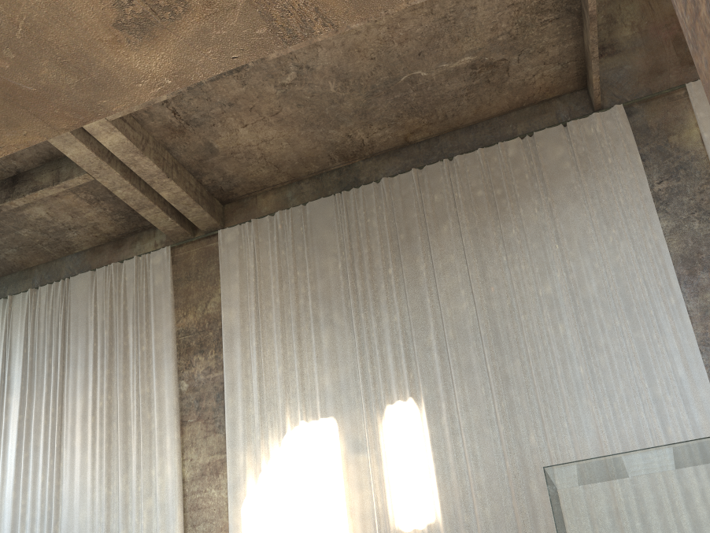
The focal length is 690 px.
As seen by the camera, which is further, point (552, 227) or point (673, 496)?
point (673, 496)

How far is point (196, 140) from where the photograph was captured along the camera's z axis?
41.4 ft

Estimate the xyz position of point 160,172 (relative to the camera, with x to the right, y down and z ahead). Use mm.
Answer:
(-3356, -1597, 12376)

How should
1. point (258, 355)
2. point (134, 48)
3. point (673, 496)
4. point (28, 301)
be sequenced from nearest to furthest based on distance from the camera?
1. point (134, 48)
2. point (258, 355)
3. point (28, 301)
4. point (673, 496)

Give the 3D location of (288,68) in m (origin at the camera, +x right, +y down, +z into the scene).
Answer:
(-1.03, -3.06, 11.41)

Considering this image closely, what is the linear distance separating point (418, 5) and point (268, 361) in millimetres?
6151

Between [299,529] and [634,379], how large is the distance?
567 cm

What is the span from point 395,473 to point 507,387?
86.4 inches

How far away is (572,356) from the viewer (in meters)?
10.4

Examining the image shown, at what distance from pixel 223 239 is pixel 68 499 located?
223 inches

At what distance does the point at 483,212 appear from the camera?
1196cm

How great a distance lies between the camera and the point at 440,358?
36.3 feet

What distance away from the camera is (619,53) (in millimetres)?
12556

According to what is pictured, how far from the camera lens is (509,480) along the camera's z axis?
389 inches

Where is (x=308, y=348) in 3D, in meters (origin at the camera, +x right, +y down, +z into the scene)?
(-0.82, 1.43, 12.04)

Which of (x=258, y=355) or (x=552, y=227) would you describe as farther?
(x=258, y=355)

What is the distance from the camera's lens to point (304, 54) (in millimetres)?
11214

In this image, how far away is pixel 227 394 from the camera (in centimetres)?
1220

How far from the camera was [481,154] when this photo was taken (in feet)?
40.8

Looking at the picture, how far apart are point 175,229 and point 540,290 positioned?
720 centimetres

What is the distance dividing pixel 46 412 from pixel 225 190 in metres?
5.62

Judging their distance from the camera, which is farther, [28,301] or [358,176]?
[28,301]

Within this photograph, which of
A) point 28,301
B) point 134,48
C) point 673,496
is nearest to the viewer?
point 134,48
